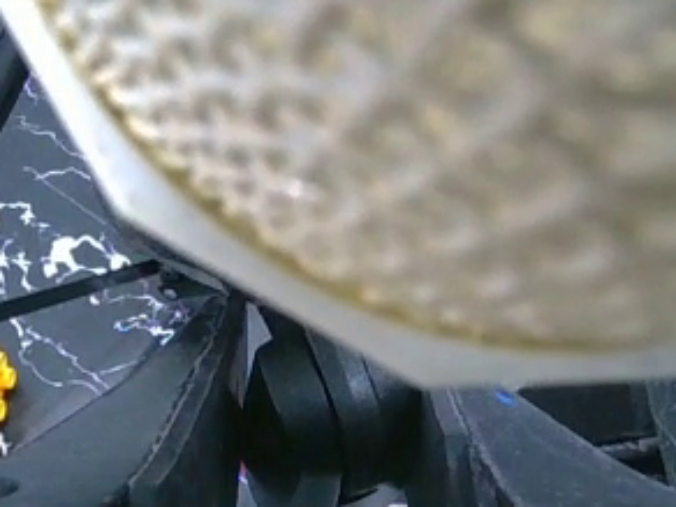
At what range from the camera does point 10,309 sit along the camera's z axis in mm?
365

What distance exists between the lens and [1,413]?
41.4 cm

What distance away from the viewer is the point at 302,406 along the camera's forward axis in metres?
0.11

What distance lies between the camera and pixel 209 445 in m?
0.09

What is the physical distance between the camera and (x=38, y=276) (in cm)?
46.5

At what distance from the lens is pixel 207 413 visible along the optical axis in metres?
0.10

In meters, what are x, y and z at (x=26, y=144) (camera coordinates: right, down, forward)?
(-0.177, -0.062, 0.511)

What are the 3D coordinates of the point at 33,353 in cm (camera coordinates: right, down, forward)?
(-14.8, 4.8, 44.1)

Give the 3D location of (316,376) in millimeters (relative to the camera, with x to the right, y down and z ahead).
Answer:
(-3, 15, 113)

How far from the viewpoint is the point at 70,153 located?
50.8cm

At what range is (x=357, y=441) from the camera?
0.11 m

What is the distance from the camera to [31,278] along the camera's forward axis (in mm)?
464
